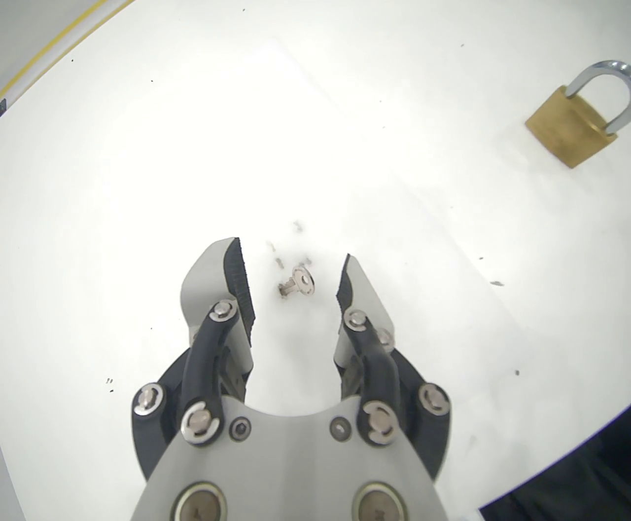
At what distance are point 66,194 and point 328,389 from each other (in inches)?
11.66

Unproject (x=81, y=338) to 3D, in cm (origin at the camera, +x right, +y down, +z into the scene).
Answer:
(-17.9, 6.2, 18.4)

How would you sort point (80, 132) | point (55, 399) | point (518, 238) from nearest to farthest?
point (518, 238), point (55, 399), point (80, 132)

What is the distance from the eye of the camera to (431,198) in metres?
0.156

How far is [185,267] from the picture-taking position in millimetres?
178

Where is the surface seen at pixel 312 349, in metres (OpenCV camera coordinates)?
(0.009, 0.055, 0.151)

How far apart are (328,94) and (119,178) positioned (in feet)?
0.646

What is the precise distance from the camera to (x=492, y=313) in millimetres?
138

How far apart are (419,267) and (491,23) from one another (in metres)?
0.222

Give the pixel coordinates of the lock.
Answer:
(572, 125)

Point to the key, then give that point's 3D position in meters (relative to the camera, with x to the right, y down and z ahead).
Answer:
[297,283], at (-0.001, 0.013, 0.157)

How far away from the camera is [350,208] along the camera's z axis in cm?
16.3

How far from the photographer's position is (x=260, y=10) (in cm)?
21.7

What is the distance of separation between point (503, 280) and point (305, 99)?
19.3cm

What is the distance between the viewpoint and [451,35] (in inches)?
6.94

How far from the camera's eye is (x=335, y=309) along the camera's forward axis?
0.503 ft

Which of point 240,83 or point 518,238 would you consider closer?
point 518,238

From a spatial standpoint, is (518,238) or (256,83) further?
(256,83)

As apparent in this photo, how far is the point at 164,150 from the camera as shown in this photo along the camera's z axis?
0.666 feet
